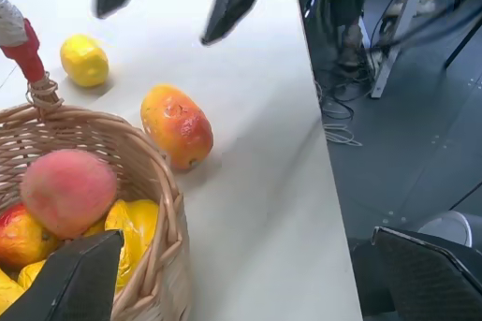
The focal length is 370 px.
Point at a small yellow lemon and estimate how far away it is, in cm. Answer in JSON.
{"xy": [85, 63], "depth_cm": 43.1}
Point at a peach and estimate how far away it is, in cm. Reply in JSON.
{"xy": [176, 124], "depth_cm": 33.1}
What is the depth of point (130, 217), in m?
0.24
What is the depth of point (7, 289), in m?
0.22
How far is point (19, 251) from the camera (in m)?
0.25
